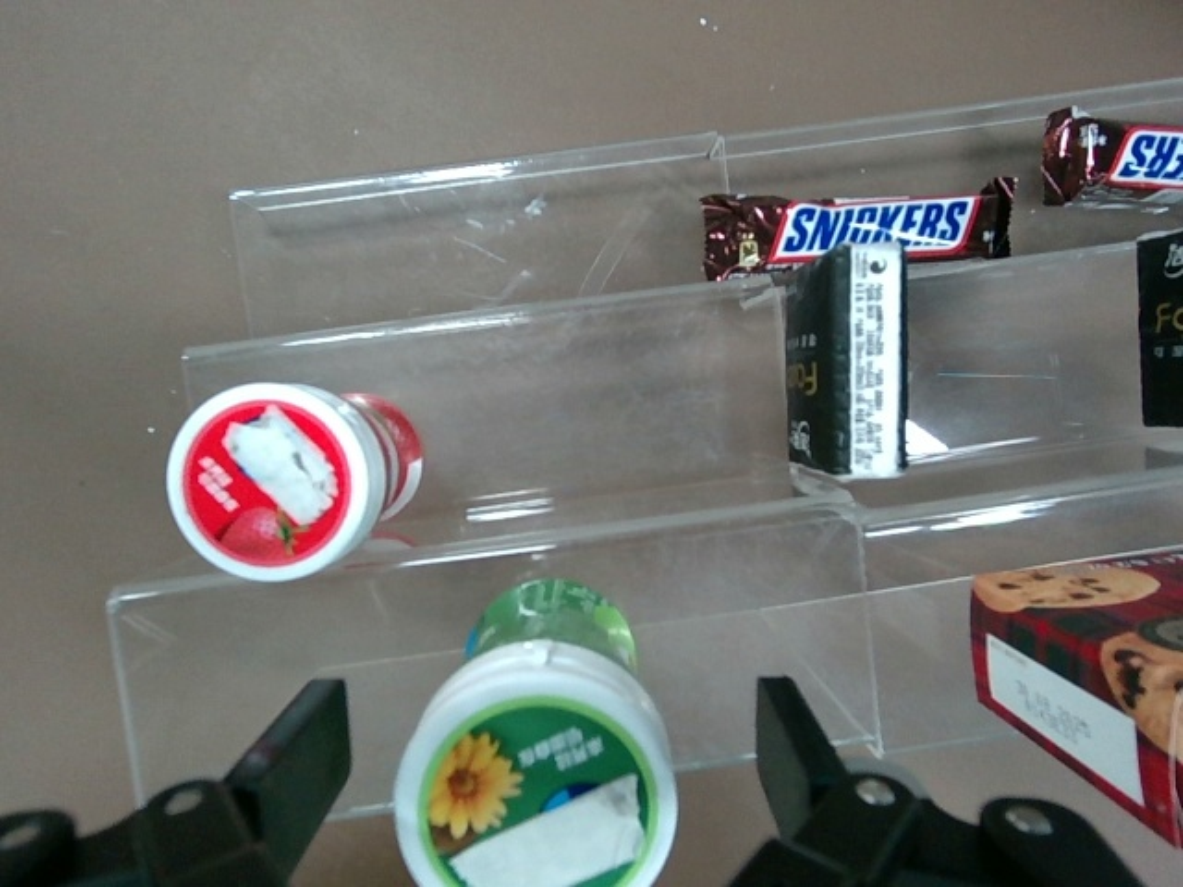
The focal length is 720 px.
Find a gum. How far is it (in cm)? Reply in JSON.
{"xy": [536, 767], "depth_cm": 13.5}
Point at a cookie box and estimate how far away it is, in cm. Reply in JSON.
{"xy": [1091, 675], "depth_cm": 16.5}
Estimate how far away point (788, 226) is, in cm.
31.7
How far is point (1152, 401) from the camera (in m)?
0.274
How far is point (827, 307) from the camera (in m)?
0.230
